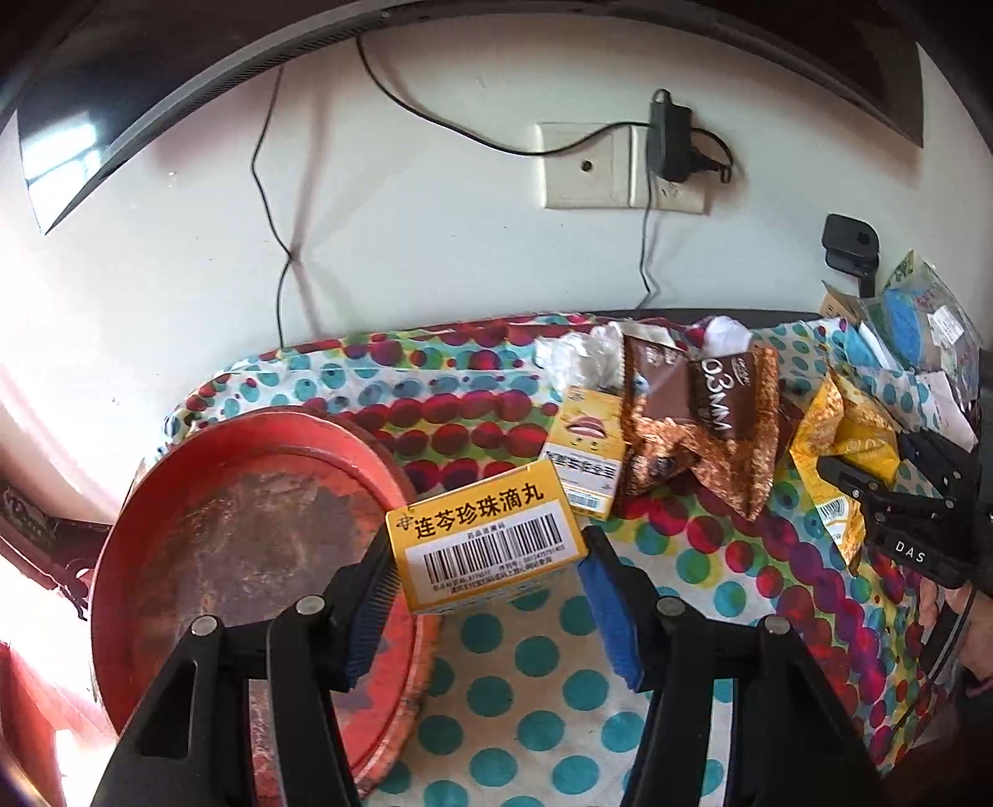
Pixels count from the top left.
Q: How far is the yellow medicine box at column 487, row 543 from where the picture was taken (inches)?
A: 3.8 in
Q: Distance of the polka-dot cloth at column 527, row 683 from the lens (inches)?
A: 6.7 in
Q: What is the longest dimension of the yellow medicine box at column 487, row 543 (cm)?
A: 5.0 cm
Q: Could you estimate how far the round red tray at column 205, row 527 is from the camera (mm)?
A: 250 mm
